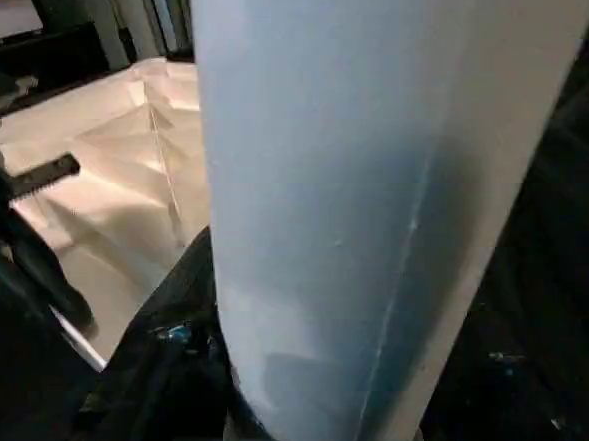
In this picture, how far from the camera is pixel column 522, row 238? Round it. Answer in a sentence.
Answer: It's roughly 22 centimetres from the lens.
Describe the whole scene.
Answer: A large, smooth, pale object fills the middle of the view, with a thin light line running down it and a soft shadow across its lower part. Dark, shiny material sits on either side of it. On the left, a creased cream-coloured surface is lit up, with dark parts in front of it and a dim background above.
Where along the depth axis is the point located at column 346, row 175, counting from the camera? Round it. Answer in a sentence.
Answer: The point located at column 346, row 175 sits about 5 centimetres away.
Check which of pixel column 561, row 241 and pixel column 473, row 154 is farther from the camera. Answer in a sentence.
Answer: That's pixel column 561, row 241.
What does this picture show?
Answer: A close-up of a big, smooth, pale bluish-white object with dark, shiny material on both sides and a creased, cream-coloured surface behind it on the left.
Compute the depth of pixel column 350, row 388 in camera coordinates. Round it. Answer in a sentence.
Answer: It's 6 centimetres away.
